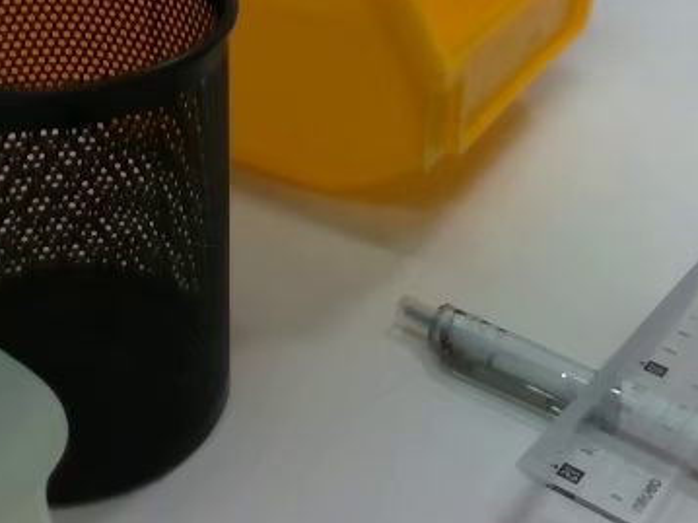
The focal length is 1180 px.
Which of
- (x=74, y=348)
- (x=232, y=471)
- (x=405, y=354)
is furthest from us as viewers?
(x=405, y=354)

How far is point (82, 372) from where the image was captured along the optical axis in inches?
9.71

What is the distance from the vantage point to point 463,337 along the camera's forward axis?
1.004 feet

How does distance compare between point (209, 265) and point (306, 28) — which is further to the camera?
point (306, 28)

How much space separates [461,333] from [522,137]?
124 mm

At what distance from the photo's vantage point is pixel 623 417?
287 mm

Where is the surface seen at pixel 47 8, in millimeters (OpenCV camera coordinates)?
(-70, -59, 274)

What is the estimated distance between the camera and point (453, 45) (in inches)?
12.73

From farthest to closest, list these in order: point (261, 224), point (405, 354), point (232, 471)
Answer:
1. point (261, 224)
2. point (405, 354)
3. point (232, 471)

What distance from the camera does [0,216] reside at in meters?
0.223

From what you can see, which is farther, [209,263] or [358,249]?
[358,249]

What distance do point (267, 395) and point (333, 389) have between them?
0.055ft

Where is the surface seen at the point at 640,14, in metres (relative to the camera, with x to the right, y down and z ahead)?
(0.123, -0.104, 0.497)

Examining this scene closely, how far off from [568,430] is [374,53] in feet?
0.372

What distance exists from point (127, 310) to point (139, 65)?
67mm

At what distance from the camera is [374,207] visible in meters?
0.369

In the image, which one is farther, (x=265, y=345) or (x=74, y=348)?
(x=265, y=345)

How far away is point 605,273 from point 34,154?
0.189 m

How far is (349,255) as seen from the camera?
0.347 meters

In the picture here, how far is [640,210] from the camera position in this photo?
1.229ft

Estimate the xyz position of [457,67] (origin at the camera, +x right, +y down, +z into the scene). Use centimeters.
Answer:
(2.9, -5.3, 31.8)

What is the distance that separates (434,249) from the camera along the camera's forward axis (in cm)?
35.2
